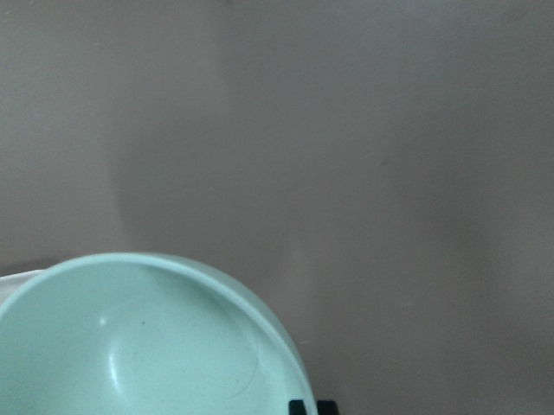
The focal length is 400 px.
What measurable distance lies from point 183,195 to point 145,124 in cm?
6.3

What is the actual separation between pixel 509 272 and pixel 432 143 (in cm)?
9.0

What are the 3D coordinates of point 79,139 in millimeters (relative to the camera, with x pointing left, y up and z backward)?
(165, 55, -332)

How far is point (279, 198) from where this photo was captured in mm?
281

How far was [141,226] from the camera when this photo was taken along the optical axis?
0.320 metres

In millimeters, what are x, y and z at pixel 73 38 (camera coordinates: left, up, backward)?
(167, 137, -326)

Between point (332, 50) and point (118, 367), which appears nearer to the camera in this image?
point (118, 367)

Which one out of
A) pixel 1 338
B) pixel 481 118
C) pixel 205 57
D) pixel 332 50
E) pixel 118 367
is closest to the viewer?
pixel 1 338

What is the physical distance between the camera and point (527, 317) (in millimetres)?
238

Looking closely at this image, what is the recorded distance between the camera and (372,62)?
25.4 cm

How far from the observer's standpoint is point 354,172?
0.263m

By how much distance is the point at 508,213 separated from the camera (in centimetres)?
23.6

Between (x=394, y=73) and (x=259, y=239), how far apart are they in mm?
142

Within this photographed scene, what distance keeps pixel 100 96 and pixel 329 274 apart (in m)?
0.228

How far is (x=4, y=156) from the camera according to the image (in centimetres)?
36.2

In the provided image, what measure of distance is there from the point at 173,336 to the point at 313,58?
192 millimetres

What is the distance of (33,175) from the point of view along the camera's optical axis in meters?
0.353

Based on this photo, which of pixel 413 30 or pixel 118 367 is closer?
pixel 118 367

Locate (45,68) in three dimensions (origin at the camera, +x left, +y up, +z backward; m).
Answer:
(0.197, 0.117, -0.338)

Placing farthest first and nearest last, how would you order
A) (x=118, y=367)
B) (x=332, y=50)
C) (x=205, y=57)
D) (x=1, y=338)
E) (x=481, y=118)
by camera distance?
(x=205, y=57) > (x=332, y=50) > (x=481, y=118) > (x=118, y=367) > (x=1, y=338)

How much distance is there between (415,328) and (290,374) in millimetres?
112

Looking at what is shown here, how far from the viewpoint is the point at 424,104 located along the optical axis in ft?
0.807

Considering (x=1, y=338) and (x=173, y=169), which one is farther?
(x=173, y=169)
